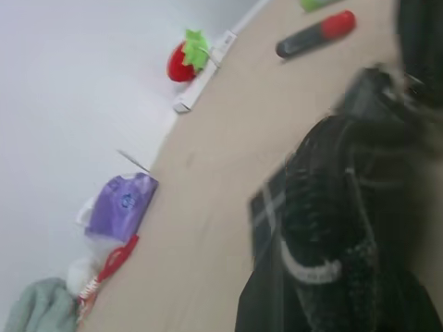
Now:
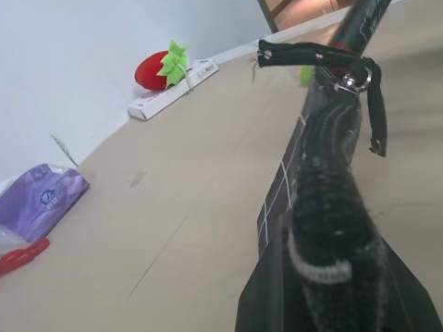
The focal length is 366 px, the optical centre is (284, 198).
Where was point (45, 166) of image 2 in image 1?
[119, 177]
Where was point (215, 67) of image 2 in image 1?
[233, 37]
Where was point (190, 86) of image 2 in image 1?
[216, 64]
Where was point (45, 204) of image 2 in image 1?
[126, 207]
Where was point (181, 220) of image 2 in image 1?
[228, 178]
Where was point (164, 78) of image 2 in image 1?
[190, 66]
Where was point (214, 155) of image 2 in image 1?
[245, 113]
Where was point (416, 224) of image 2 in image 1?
hidden
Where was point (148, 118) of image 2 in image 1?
[190, 109]
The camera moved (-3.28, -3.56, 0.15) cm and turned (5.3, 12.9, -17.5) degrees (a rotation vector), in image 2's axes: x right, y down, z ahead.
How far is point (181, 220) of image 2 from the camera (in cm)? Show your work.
Match in image 1: (228, 178)
Lens distortion: small
Corrected for the turn = (228, 178) rotated by (-5.3, -12.9, 17.5) degrees = (145, 181)
Parallax in y = 181 - 220 = -39 px
Pixels from centre = 181 - 198 = -17 px
Depth = (focal length * move down - pixels from centre * move ahead) / parallax = (366 * (-3.56) - (-17) * 0.15) / (-39) = (-1302.96 - (-2.55)) / (-39) = -1300.41 / (-39) = 33.3 cm
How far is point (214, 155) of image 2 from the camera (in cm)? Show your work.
Match in image 1: (245, 113)
Lens distortion: small
Corrected for the turn = (245, 113) rotated by (-5.3, -12.9, 17.5) degrees = (185, 124)
Parallax in y = 124 - 155 = -31 px
Pixels from centre = 124 - 198 = -74 px
Depth = (focal length * move down - pixels from centre * move ahead) / parallax = (366 * (-3.56) - (-74) * 0.15) / (-31) = (-1302.96 - (-11.1)) / (-31) = -1291.86 / (-31) = 41.7 cm
